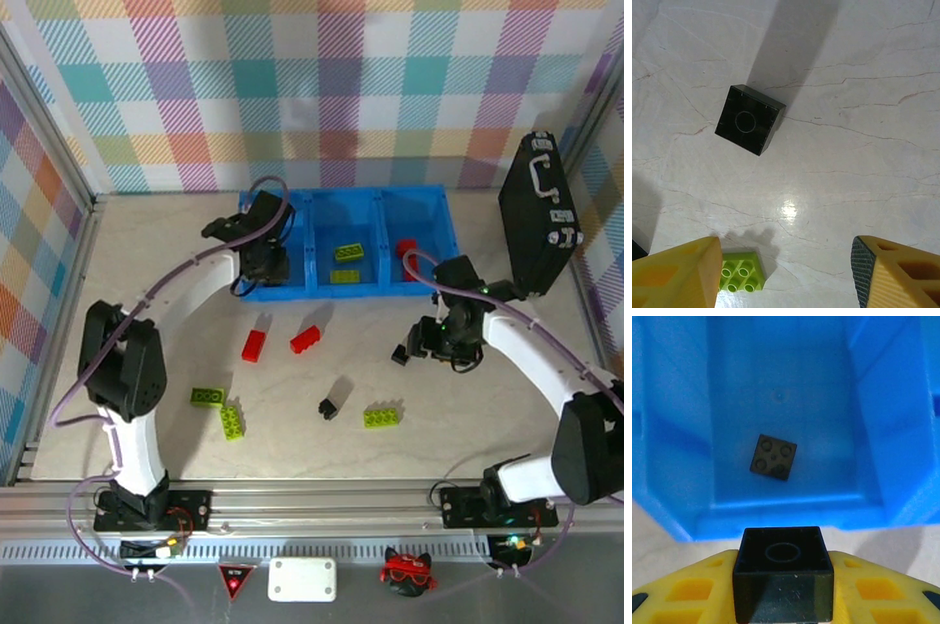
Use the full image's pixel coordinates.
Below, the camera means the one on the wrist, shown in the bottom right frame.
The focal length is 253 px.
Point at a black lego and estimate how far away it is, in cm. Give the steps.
Pixel: (782, 588)
Edges: (732, 575), (833, 574)
Size in the image = √((833 - 732)² + (575 - 574)²) = 101 px
Actual size ≈ 2.9 cm
Depth = focal length · actual size / size in the image = 253 · 2.9 / 101 = 7.3 cm
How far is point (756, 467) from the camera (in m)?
0.20
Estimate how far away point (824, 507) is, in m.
0.18
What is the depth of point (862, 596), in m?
0.07
